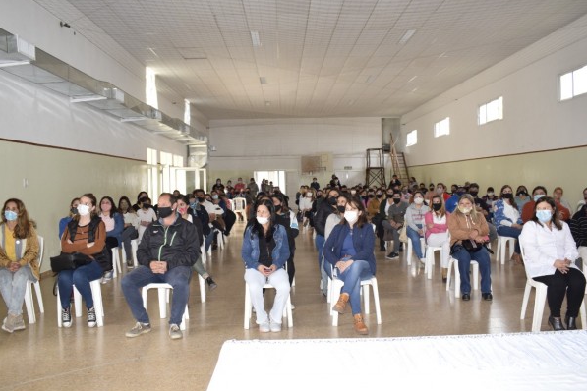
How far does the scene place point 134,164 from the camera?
12533mm

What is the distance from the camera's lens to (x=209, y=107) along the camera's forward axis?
20.3 metres

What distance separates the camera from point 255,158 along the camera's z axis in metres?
24.1

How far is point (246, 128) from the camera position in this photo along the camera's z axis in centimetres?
2413

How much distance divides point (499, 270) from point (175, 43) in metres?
7.77

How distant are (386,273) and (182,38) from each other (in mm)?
6404

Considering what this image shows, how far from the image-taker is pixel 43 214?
25.8ft

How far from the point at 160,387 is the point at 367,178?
2119cm

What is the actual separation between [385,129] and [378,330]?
2093cm

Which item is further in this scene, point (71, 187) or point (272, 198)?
point (71, 187)

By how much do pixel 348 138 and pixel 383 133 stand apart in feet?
6.11

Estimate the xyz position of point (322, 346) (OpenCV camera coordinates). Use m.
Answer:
(0.18, 0.92, 3.14)

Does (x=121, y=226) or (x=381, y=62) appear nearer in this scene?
(x=121, y=226)

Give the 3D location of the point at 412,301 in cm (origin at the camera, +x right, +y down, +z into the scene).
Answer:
(134, 120, 583)

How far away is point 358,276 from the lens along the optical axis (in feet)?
15.9

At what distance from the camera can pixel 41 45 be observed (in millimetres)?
7761

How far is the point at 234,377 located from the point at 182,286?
2.10 meters

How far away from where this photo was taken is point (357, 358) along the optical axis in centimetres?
296

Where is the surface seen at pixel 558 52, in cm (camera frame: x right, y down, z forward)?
(545, -294, 1064)

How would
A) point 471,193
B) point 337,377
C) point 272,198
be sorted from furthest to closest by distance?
point 471,193
point 272,198
point 337,377

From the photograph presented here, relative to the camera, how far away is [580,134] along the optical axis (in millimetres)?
9998

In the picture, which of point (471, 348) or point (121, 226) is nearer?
point (471, 348)

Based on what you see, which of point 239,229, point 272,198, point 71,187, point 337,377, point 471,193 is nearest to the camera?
point 337,377
